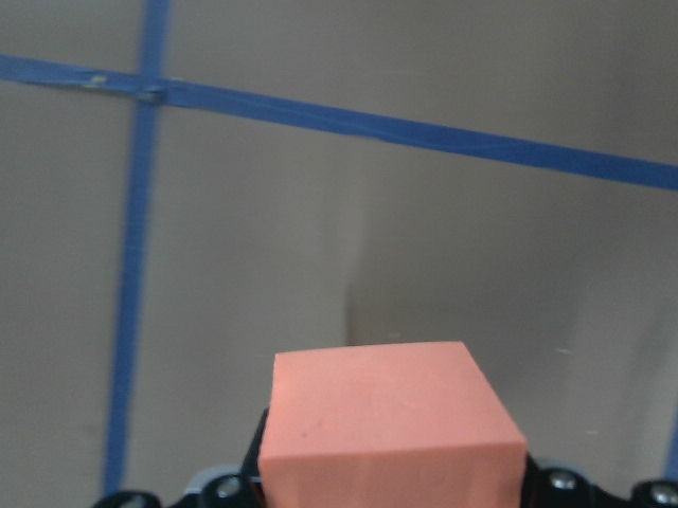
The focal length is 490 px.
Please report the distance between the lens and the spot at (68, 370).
Its depth is about 208mm.
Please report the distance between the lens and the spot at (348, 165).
Its depth is about 197mm.
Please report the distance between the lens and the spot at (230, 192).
Its depth is about 198mm.
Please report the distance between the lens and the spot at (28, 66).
Its depth is about 193mm.
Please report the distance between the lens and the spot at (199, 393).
Its depth is about 209mm.
